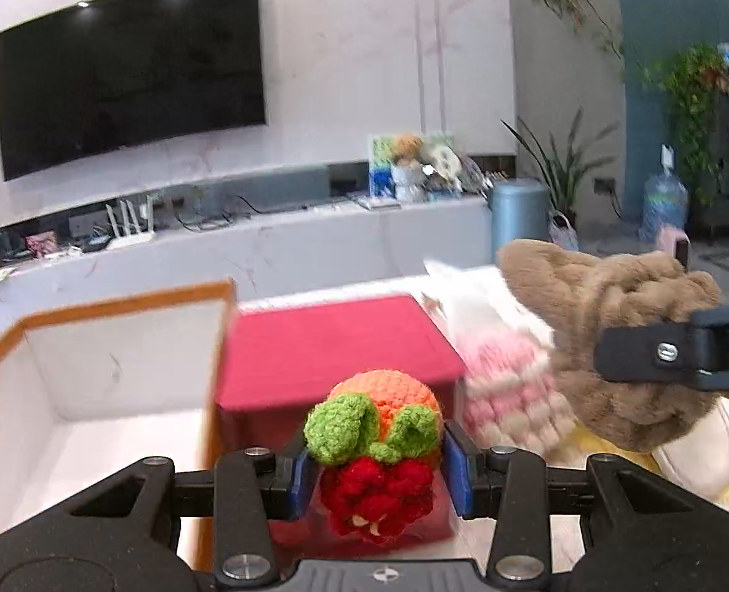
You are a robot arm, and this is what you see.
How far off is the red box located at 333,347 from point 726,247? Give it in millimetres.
2983 mm
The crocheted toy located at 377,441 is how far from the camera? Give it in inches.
4.8 in
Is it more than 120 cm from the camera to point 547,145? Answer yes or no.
yes
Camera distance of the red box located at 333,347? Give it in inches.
10.0 in
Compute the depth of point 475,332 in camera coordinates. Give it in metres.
0.339 m
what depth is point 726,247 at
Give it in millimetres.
2222 mm
